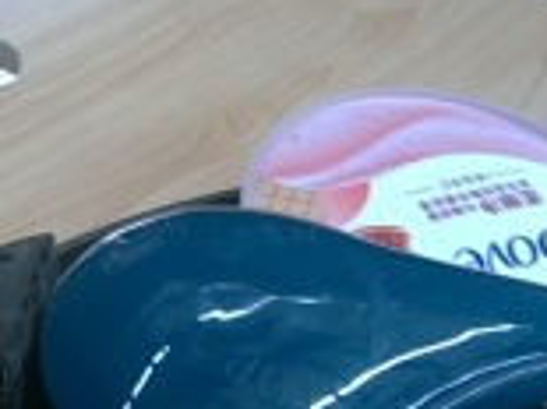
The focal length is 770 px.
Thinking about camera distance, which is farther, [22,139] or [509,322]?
[22,139]

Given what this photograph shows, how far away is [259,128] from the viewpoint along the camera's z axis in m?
0.324

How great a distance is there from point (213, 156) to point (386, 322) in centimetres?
23.3

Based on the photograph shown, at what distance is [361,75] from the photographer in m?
0.357

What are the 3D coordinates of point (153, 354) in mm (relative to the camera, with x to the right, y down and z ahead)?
(-12, 15, 74)

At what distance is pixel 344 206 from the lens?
0.634 feet

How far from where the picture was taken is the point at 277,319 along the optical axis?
78 mm

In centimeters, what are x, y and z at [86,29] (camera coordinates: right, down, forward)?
(-8.8, -8.2, 35.9)

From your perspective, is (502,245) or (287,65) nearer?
(502,245)

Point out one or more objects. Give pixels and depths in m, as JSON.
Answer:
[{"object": "glossy blue plastic cap", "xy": [298, 364], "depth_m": 0.076}]

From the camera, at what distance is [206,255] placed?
3.26 inches

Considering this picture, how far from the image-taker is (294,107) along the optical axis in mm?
336

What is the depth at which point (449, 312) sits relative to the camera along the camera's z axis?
8.2 centimetres

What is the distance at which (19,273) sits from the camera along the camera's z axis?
0.091 meters

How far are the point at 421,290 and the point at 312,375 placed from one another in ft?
0.053

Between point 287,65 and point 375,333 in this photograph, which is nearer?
point 375,333
